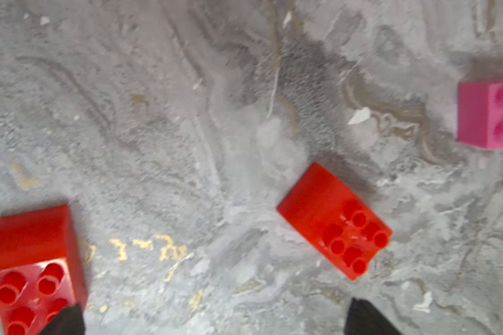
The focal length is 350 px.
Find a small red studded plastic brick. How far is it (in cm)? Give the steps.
Position in the image: (322, 208)
Endpoints: (313, 245), (358, 198)
Apparent span = √((358 − 313)² + (245 − 198)²) = 65 px
Actual span ≈ 3.0 cm
Depth = focal length × actual span / apparent span = 350 × 3.0 / 65 = 16.2 cm
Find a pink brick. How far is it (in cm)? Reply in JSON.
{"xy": [499, 108], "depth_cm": 17.1}
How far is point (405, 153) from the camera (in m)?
0.19
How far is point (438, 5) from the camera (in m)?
0.18
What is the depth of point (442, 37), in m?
0.18
